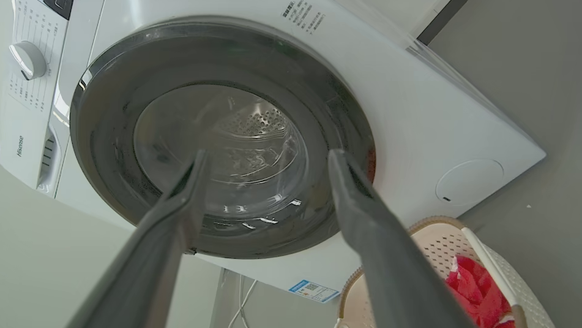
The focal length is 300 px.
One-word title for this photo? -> Laundry
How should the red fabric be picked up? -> Pinch a loose fold gently and lift it straight up, clear of the basket's rim.
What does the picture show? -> A gripper's two dark fingers point towards a white front-loading washing machine, with a basket holding red fabric beside it.
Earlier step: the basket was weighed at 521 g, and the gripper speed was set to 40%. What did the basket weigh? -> 521 g
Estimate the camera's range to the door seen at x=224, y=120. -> Approximately 53.0 cm.
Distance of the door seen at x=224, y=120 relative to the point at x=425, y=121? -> 32.9 cm or so.
